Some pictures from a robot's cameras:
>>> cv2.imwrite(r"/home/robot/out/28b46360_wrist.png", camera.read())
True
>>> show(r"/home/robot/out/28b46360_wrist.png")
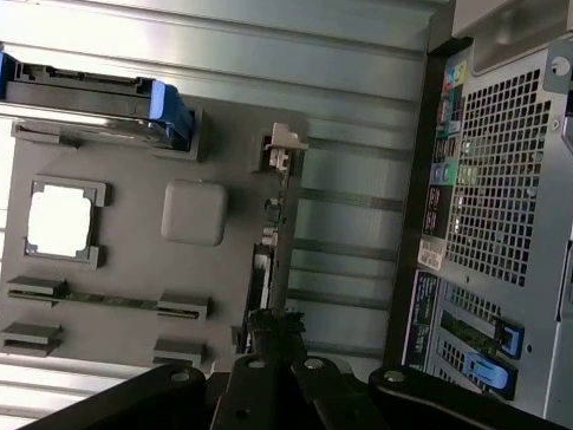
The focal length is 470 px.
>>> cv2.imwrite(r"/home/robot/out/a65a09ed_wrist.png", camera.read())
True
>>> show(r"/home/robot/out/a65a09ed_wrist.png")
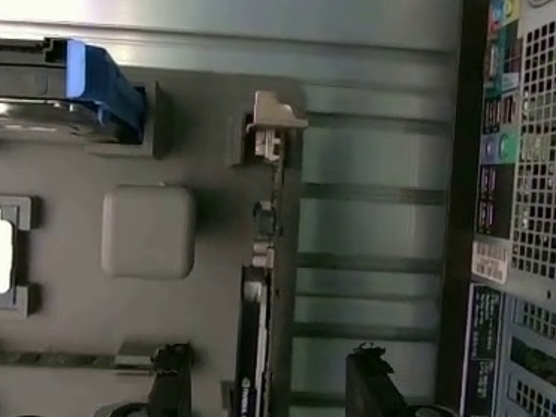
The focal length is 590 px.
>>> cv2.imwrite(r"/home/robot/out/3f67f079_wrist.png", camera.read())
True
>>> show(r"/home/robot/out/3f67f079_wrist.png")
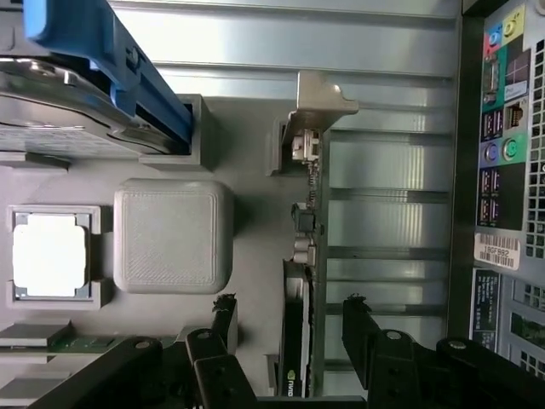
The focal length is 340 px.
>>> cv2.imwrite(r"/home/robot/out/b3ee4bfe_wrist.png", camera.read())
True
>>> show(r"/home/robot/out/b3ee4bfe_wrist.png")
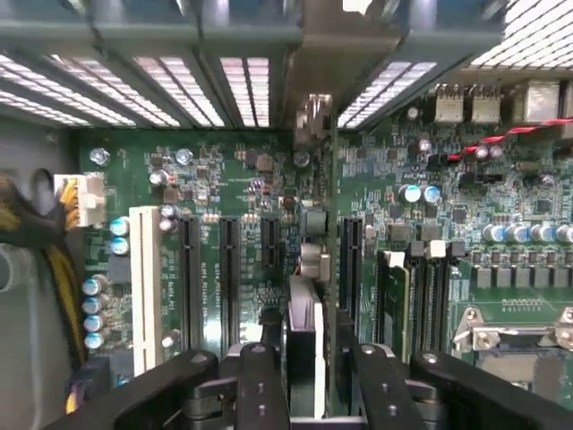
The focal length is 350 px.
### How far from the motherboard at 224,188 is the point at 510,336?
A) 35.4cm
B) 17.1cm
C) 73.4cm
B

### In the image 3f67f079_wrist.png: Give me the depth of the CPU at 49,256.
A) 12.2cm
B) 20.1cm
B

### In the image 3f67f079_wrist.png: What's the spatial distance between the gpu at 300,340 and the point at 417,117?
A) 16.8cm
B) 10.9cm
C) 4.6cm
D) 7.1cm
A

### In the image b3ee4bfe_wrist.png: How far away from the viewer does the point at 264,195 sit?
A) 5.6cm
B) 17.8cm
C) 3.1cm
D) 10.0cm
B

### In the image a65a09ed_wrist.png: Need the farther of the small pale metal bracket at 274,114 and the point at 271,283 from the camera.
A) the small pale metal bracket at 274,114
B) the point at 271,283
B

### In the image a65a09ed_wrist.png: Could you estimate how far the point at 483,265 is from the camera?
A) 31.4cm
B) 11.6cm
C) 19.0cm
A

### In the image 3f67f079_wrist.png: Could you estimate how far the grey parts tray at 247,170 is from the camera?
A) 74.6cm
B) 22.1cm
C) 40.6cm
B

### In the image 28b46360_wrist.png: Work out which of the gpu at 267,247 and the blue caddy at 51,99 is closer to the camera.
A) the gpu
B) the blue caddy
B

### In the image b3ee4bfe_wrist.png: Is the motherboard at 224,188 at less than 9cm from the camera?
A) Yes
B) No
B

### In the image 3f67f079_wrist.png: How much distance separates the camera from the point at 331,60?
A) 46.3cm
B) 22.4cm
B

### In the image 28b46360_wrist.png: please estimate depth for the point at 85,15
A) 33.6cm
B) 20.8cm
A

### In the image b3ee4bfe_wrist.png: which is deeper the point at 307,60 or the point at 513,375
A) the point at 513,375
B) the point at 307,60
A

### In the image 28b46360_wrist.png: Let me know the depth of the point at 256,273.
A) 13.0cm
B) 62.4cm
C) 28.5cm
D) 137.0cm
C

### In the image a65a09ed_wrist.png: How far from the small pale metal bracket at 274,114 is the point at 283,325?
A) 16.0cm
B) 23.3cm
A

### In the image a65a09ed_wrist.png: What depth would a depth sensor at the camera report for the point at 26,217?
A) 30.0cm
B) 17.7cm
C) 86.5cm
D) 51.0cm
A

